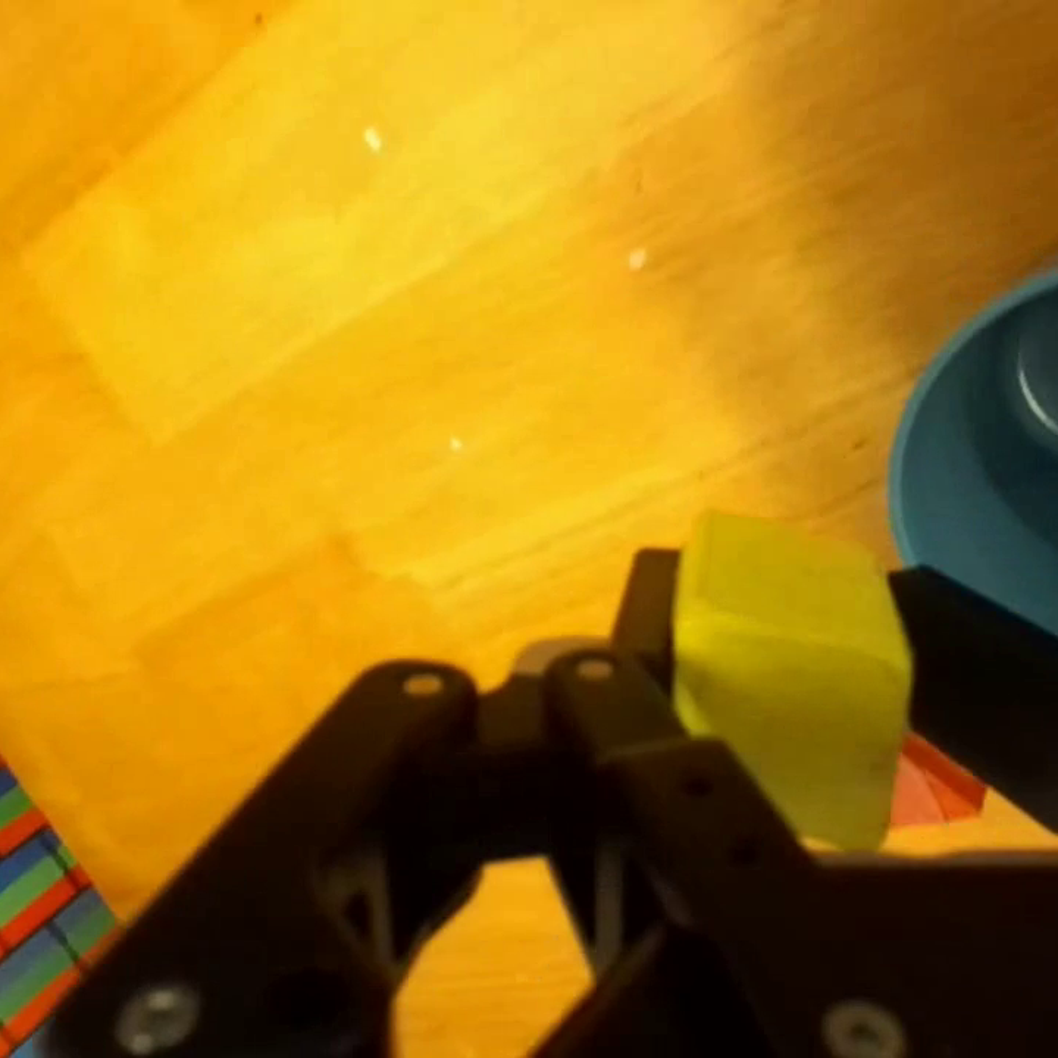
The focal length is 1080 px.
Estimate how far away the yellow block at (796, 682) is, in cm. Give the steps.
Real span ≈ 2.8 cm
Edge pixels: (677, 660), (905, 702)
Span in pixels = √((905 − 677)² + (702 − 660)²) = 232 px
Distance = focal length × real span ÷ span in pixels = 1080 × 2.8 ÷ 232 = 13.0 cm
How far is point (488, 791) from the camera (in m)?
0.12
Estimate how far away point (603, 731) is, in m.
0.11
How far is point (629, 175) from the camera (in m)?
0.28
